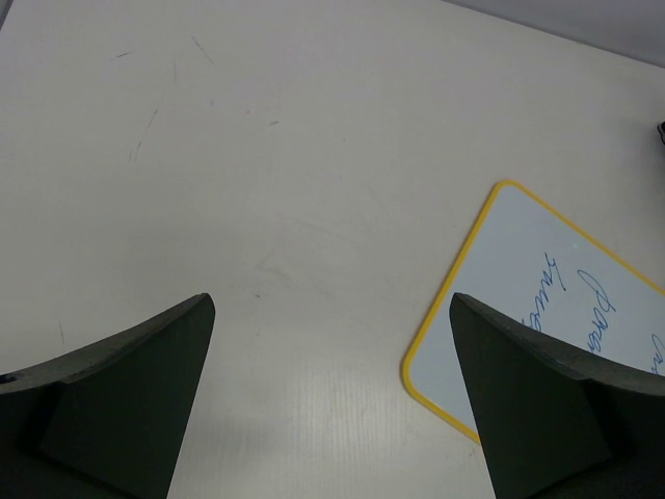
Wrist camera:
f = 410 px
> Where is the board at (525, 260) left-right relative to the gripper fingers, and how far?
That's 8.1 inches to the right.
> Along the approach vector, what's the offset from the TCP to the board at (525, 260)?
7.6 inches ahead.
